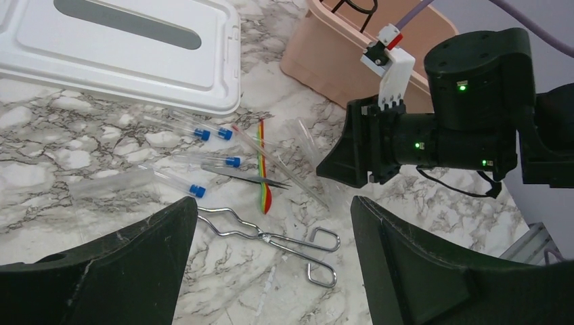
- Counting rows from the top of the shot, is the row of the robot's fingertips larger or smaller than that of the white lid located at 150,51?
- larger
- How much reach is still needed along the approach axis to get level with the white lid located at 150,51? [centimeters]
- 27.9 cm
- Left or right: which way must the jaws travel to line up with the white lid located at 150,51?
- left
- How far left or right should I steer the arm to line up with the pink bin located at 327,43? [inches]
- right: 2.4 in
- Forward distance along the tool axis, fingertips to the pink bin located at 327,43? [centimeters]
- 30.4 cm
